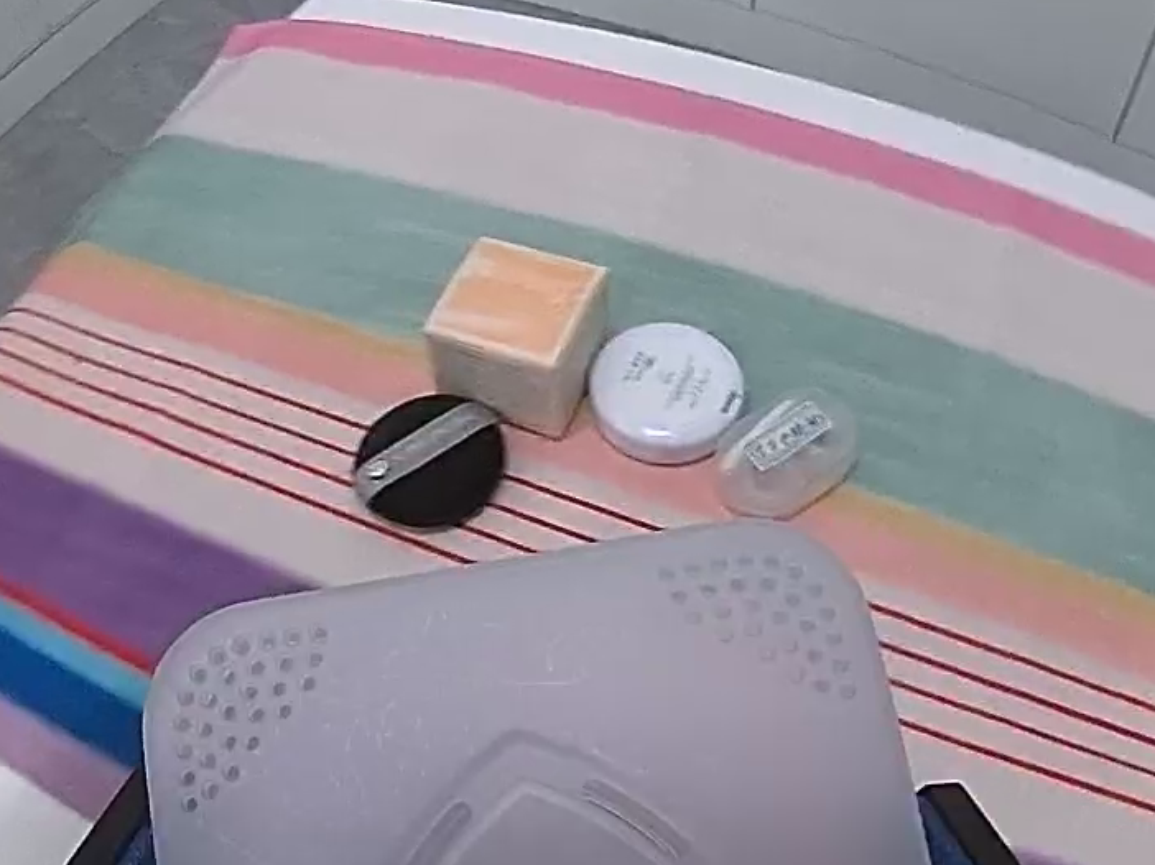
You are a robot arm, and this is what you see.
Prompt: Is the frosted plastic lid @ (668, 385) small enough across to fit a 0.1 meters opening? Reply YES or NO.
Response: YES

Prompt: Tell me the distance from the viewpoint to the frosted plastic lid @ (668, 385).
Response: The camera is 36.6 centimeters from the frosted plastic lid @ (668, 385).

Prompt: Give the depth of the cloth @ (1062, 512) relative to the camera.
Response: Estimated at 35.1 centimeters.

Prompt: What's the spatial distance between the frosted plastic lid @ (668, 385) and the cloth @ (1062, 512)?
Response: Best guess: 16.0 centimeters.

